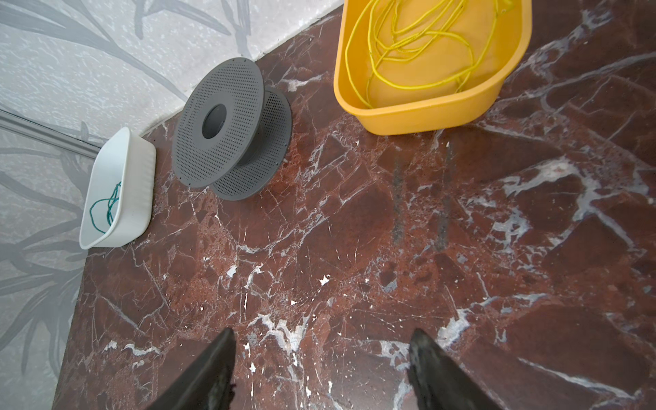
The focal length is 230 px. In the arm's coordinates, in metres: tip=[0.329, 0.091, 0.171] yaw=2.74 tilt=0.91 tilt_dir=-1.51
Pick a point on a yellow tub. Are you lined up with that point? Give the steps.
Yellow tub: at (425, 117)
Going straight down, the gripper lands at: (398, 308)
Error right in the picture ≈ 0.052 m
Error up in the picture ≈ 0.163 m
Picture right, in the arm's axes = (cos(yaw), sin(yaw)) = (cos(2.74), sin(2.74)) = (-0.920, 0.391)
Picture up, in the arm's axes = (-sin(yaw), cos(yaw)) = (-0.391, -0.920)
Move = error right × picture right + error up × picture up = 0.052 × (-0.920, 0.391) + 0.163 × (-0.391, -0.920) = (-0.112, -0.130) m
Target = tip + move = (0.329, 0.091) + (-0.112, -0.130) = (0.217, -0.039) m
Distance to move = √((-0.112)² + (-0.130)²) = 0.172 m
Lined up (within 0.02 m)? 0.172 ≥ 0.02, so no
